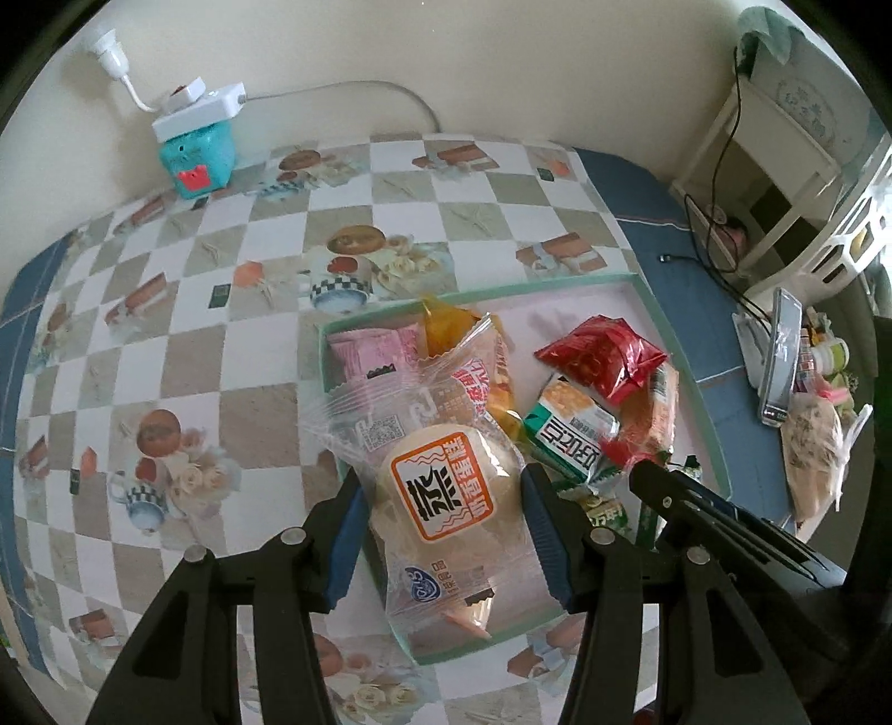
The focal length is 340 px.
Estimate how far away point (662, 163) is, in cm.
43.6
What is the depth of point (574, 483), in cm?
21.2
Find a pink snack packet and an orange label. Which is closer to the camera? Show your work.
Pink snack packet: at (367, 353), depth ≈ 20.6 cm
Orange label: at (441, 484), depth ≈ 10.4 cm
Compare the depths: 10.4 < 20.6
Closer: orange label
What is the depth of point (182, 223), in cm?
27.9
